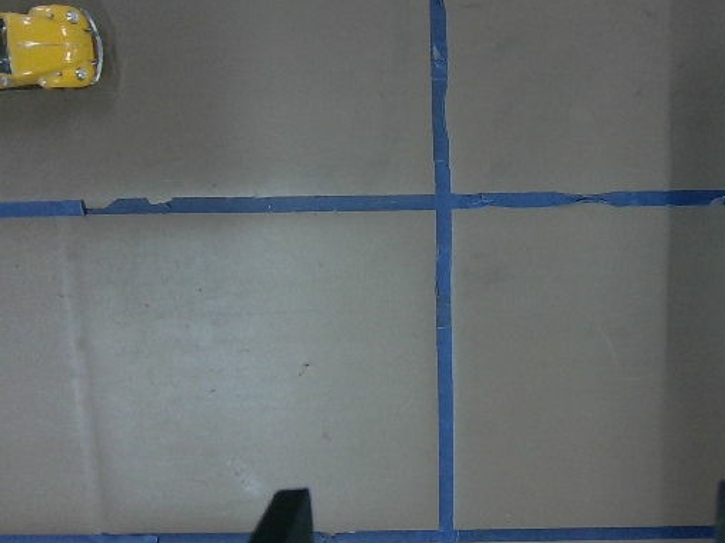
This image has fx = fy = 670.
Along the approach vector, what's the offset from the TCP to the yellow beetle car at (49, 43) in centimeters? Tell me briefly.
About 24 cm.

Which horizontal and vertical shift centers the end effector on the yellow beetle car at (49, 43) in centimeters? Tell me briefly.
Move 25 cm left and 16 cm up.

